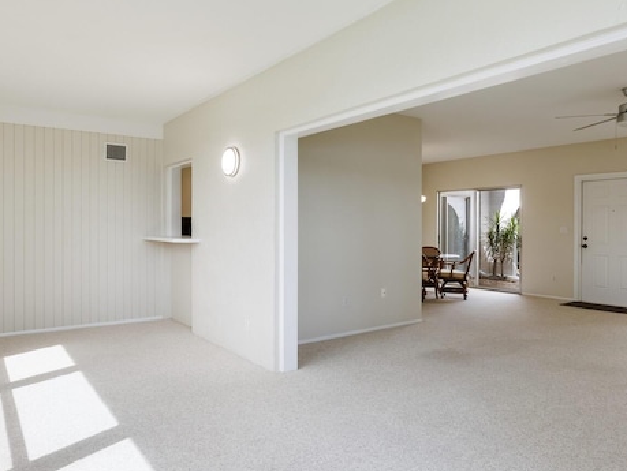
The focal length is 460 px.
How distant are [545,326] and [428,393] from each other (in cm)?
315

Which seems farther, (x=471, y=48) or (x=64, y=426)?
(x=64, y=426)

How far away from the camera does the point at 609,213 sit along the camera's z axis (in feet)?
25.3

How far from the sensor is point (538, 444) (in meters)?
2.88

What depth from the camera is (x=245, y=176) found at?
14.2 ft

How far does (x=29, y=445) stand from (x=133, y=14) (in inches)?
107

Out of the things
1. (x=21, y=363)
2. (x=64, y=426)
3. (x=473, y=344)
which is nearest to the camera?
(x=64, y=426)

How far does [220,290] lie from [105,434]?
214cm

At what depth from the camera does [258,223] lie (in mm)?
4162

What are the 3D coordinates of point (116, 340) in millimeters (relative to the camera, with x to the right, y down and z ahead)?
(-2170, 1153, 4957)

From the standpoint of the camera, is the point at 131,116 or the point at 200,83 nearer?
the point at 200,83

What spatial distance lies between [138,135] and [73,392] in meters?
3.60

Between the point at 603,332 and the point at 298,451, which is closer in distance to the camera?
the point at 298,451

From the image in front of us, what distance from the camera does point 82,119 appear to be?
216 inches

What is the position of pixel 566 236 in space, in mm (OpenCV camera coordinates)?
(4252, 6, 8220)

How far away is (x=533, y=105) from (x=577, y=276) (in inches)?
151

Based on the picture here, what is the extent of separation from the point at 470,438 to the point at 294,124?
251 cm

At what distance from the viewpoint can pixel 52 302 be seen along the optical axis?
5.38m

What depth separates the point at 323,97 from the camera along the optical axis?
134 inches

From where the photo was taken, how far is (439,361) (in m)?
4.47

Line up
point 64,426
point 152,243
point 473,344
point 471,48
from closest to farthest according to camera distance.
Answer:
point 471,48 < point 64,426 < point 473,344 < point 152,243

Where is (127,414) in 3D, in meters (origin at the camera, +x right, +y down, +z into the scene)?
(-1.26, 1.20, 3.07)

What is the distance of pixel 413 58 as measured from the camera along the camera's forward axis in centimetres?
273
